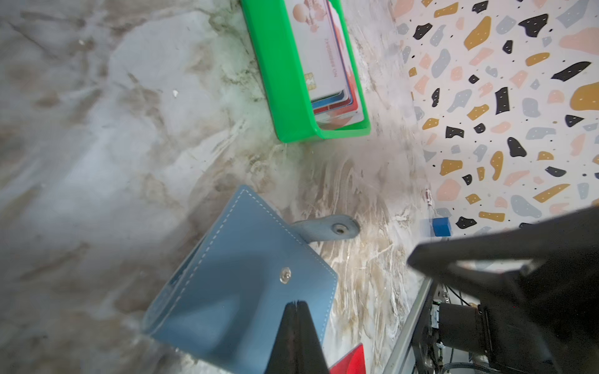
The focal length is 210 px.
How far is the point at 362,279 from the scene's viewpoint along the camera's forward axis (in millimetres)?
223

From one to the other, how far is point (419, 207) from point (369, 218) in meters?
0.251

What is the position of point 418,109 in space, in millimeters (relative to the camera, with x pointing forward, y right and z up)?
(592, 347, 225)

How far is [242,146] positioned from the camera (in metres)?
0.136

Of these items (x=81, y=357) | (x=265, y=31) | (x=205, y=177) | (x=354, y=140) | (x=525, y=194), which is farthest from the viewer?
(x=525, y=194)

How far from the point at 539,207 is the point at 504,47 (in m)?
0.349

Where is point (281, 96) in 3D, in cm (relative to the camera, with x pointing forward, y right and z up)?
(14.5, -1.0, 6.3)

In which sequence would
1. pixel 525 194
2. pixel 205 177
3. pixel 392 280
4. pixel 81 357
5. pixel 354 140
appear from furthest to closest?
pixel 525 194 > pixel 392 280 > pixel 354 140 > pixel 205 177 > pixel 81 357

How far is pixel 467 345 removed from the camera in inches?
11.97

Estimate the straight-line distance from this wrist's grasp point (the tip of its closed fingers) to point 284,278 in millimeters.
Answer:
17

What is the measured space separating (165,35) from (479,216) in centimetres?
71.5

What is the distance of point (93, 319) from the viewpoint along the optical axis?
77 mm

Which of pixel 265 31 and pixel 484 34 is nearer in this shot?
pixel 265 31

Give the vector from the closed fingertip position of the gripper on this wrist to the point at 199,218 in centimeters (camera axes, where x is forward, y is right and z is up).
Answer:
(1.5, -5.0, 3.9)

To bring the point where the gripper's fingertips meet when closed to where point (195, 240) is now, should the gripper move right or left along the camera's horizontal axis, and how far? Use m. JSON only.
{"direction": "left", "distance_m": 0.051}

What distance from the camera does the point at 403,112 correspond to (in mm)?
456

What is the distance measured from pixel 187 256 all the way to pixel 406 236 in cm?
34.3

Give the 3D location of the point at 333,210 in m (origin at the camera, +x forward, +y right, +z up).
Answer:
(0.201, 0.035, -0.015)

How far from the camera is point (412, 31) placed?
0.571m

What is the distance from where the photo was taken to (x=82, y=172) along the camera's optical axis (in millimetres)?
81

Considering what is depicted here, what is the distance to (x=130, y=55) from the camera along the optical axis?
9.8cm

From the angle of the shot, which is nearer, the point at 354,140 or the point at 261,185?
the point at 261,185

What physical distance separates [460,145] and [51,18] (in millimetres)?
706

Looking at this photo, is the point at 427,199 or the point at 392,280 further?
the point at 427,199

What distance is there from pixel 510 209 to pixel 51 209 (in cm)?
75.0

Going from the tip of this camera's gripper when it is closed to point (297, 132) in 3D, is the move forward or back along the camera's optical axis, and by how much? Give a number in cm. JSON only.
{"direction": "forward", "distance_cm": 4.8}

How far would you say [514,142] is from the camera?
1.606 ft
